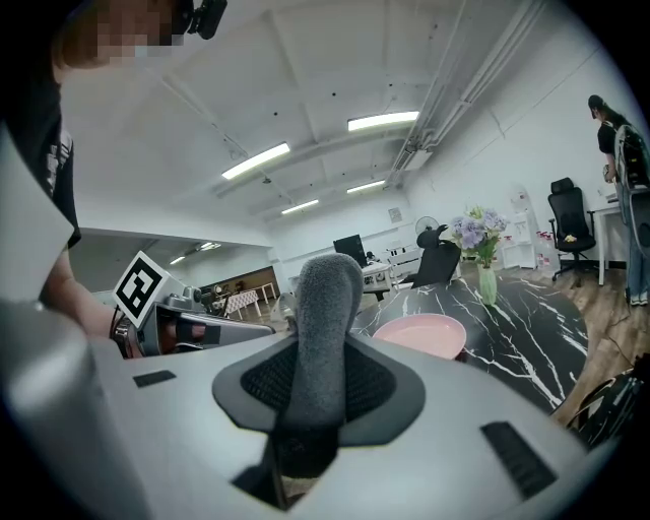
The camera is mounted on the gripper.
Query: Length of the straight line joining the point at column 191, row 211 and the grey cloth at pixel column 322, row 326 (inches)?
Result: Approx. 175.8 inches.
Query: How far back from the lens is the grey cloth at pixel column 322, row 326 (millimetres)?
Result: Approx. 85 millimetres.
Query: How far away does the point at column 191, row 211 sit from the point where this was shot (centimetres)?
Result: Approx. 293.4 centimetres.
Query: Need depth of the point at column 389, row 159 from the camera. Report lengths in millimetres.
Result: Approx. 4020 millimetres.
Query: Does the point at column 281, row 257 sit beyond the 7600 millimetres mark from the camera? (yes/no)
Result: No.
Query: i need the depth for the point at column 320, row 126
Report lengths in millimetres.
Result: Approx. 2486 millimetres.
